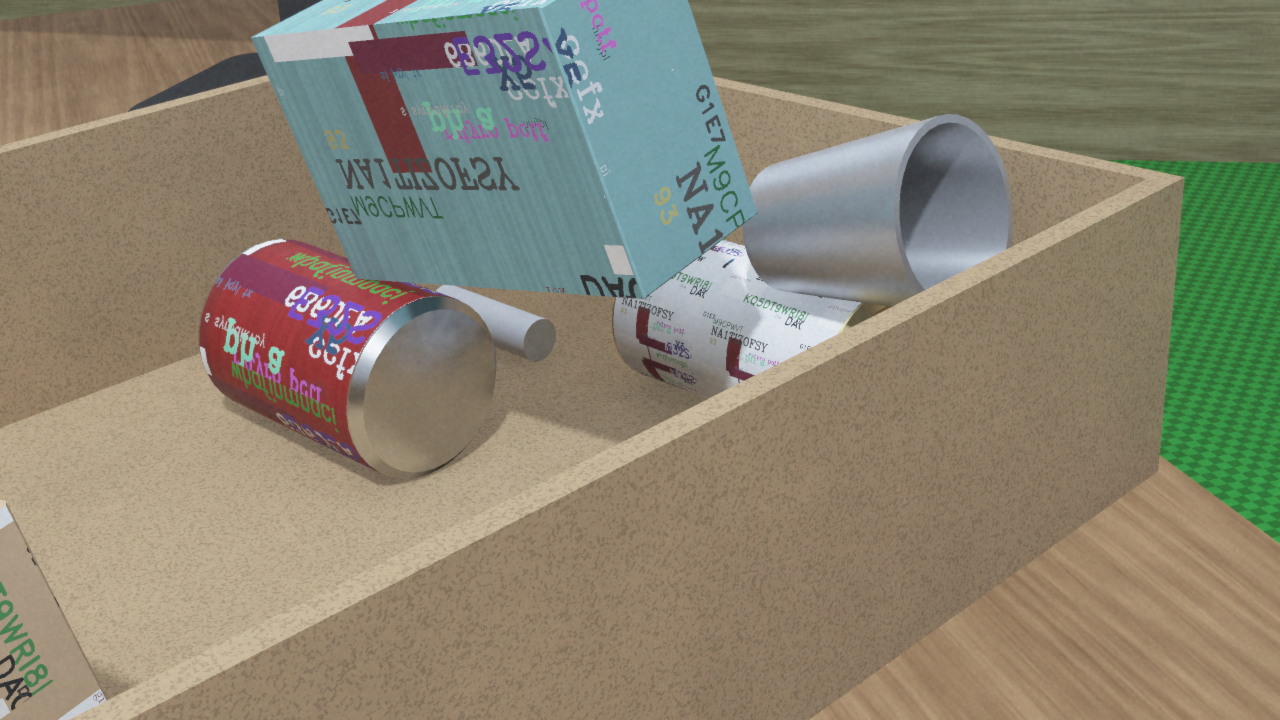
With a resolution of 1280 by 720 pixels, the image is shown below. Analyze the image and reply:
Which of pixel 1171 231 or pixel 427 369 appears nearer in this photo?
pixel 1171 231

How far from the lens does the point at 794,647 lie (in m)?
0.533

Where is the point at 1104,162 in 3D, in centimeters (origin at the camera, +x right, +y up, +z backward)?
(17.2, 7.3, -65.4)

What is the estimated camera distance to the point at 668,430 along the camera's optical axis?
0.469 meters

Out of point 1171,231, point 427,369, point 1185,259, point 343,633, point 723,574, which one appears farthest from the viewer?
point 1185,259

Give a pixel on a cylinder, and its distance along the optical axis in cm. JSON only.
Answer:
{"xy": [509, 325], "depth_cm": 79.3}

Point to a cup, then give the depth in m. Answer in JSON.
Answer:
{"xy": [855, 216], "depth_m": 0.619}

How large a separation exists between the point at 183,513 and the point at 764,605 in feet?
0.887

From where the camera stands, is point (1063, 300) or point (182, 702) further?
point (1063, 300)

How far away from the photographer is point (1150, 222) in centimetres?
62.6

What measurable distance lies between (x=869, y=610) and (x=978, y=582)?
0.209 feet

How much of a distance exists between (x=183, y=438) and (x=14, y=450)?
0.070 m

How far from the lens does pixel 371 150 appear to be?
2.105 ft

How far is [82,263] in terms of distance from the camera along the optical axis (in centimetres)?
76.5

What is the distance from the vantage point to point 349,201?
0.670 m

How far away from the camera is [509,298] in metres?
0.866

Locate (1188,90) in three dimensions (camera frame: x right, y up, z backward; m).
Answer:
(0.891, 0.438, -2.865)

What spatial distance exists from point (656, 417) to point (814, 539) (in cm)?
22.1

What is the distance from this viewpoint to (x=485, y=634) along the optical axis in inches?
16.99
